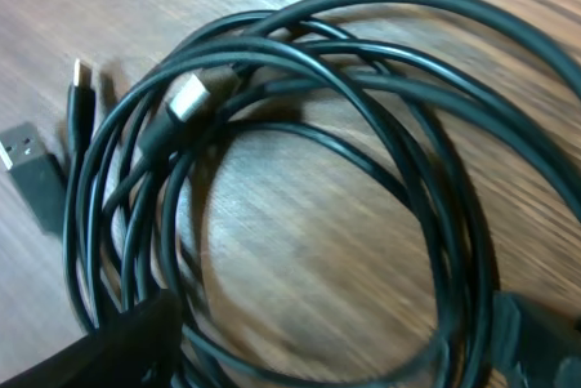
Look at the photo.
1. which direction should the robot hand go, and how much, to face the dark USB plug at 32,166 straight on
(Unit: centimetres)
10.7 cm to the left / 0.9 cm up
2. How far ahead of the fingertips, along the approach axis, is the dark USB plug at 32,166? (Unit: centimetres)
Approximately 5.7 cm
